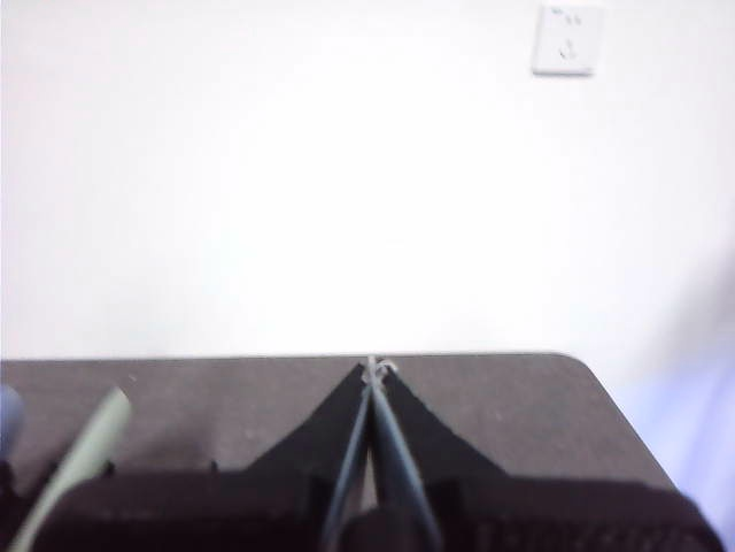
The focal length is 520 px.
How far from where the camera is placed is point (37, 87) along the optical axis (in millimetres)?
704

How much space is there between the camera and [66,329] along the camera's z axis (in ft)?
2.792

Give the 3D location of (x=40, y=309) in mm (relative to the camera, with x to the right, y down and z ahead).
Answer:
(-539, 57, 835)

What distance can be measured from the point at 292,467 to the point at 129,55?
761 mm

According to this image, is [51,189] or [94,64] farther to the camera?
[51,189]

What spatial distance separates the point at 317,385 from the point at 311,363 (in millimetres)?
63

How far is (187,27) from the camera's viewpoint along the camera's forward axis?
68.3cm

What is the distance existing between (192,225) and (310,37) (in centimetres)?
32.4

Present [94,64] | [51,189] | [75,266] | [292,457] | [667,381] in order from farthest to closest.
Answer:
[667,381]
[75,266]
[51,189]
[94,64]
[292,457]

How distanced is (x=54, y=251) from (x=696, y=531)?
2.993 feet

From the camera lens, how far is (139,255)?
0.806m

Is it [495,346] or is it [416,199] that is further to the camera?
[495,346]

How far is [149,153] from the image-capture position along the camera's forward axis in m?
0.744

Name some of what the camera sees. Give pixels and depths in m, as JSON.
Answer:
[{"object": "white wall", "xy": [287, 173], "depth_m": 0.764}]

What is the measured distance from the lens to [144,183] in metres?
0.761

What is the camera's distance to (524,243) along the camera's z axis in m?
0.818

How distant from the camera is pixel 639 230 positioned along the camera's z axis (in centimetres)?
81.4

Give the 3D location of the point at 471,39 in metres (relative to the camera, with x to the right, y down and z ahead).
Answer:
(0.128, -0.317, 0.702)
